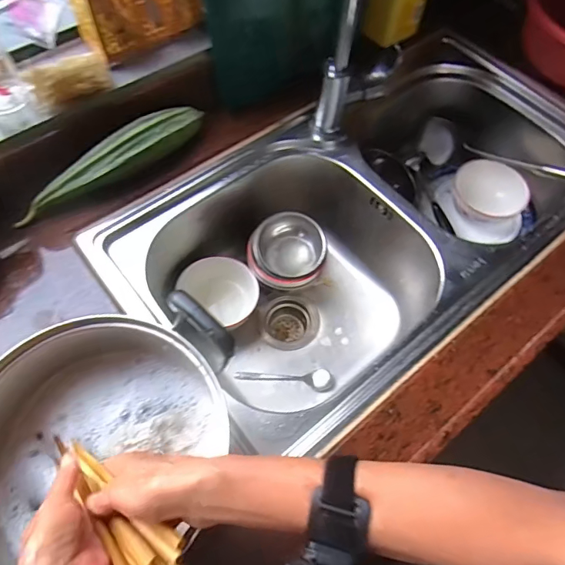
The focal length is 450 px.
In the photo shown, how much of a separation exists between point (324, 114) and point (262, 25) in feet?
0.513

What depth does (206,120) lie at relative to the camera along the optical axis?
70.5 centimetres

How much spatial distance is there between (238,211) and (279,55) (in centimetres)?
26.0

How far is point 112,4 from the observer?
57.9 centimetres

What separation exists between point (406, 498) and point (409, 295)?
0.529m

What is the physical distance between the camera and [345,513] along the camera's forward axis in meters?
0.272

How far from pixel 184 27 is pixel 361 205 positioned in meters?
0.380

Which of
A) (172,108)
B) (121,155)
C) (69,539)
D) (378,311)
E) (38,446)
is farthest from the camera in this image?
(378,311)

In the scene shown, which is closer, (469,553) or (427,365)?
(469,553)

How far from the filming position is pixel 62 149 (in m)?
0.645

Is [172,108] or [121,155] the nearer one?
[121,155]

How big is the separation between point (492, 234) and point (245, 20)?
557 millimetres

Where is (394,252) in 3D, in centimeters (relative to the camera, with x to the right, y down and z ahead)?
(18.6, -4.9, 75.8)

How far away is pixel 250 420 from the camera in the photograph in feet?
1.693

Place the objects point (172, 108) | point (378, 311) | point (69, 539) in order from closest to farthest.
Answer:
point (69, 539) → point (172, 108) → point (378, 311)

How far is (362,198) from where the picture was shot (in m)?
0.741

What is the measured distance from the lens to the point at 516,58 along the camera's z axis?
83.6cm

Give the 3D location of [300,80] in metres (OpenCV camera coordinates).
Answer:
(0.031, -0.346, 0.779)

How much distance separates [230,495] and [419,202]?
28.15 inches

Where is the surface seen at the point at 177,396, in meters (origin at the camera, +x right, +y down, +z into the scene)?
(-0.108, 0.117, 0.468)

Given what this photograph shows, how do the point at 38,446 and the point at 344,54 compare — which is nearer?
the point at 38,446

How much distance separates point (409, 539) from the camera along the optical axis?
0.850 ft

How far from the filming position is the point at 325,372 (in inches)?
28.46
